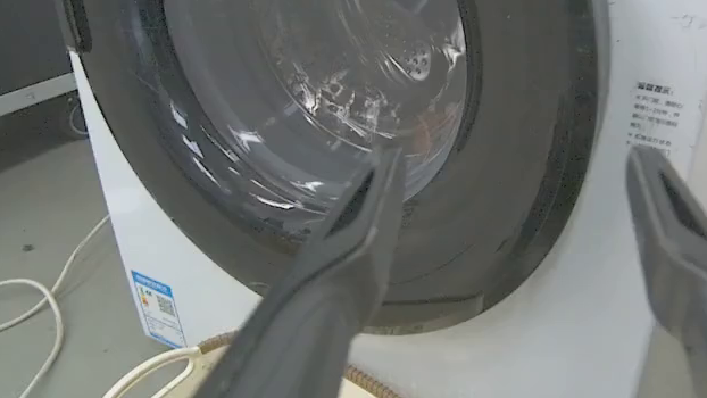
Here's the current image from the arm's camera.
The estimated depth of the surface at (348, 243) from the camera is 4 inches.
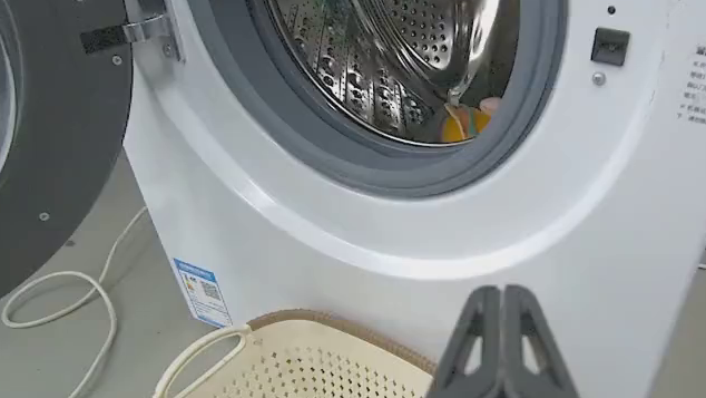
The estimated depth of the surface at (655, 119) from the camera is 13 inches.
